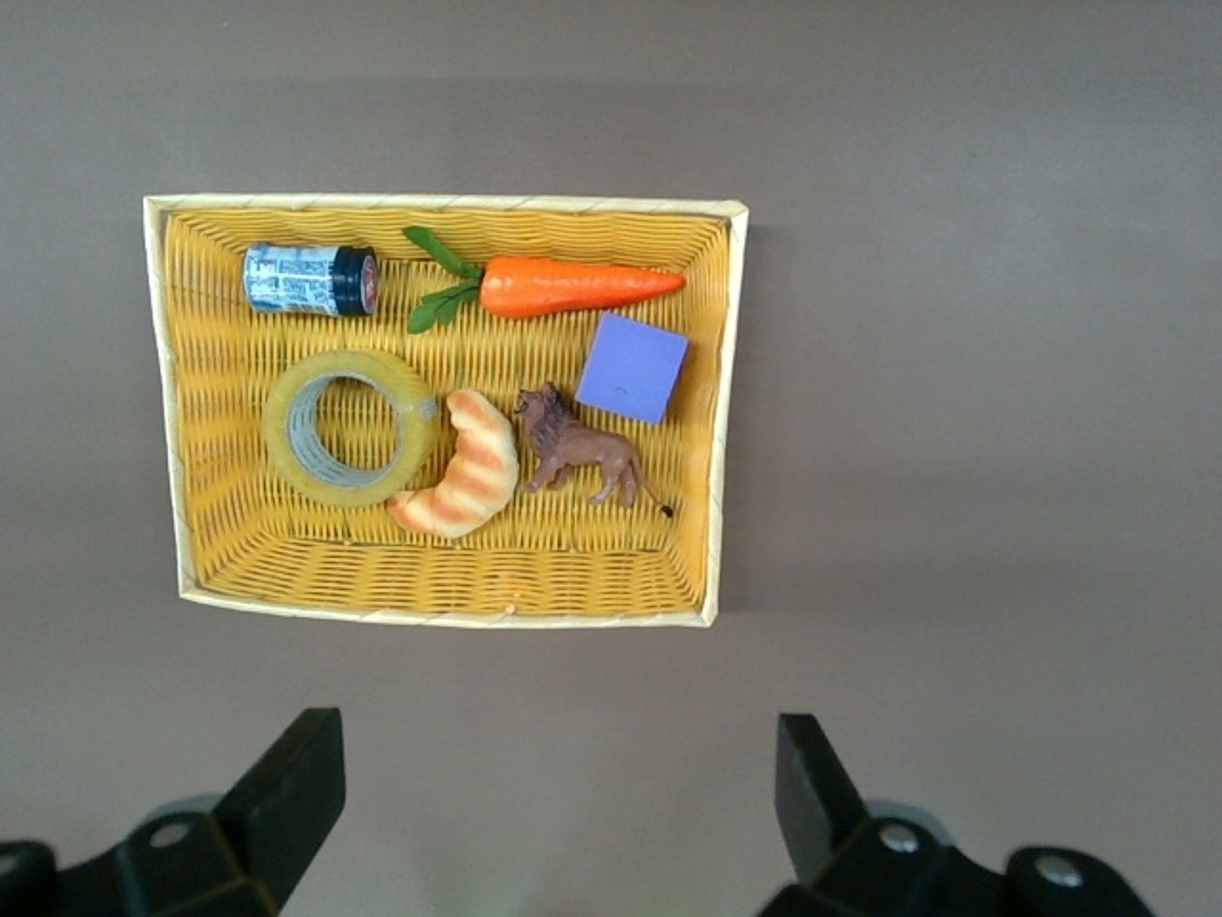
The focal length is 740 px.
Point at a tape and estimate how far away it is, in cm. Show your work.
Position in the image: (298, 453)
Endpoints: (291, 481), (407, 365)
Apparent span = √((407 - 291)² + (481 - 365)²) = 164 px
Real span ≈ 11.6 cm
Distance from the camera = focal length × real span / apparent span = 740 × 11.6 / 164 = 52.3 cm
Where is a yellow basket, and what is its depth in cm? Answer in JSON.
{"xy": [558, 562], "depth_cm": 57.2}
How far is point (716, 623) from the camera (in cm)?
60.0
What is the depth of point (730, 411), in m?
0.565
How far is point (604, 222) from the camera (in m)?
0.487
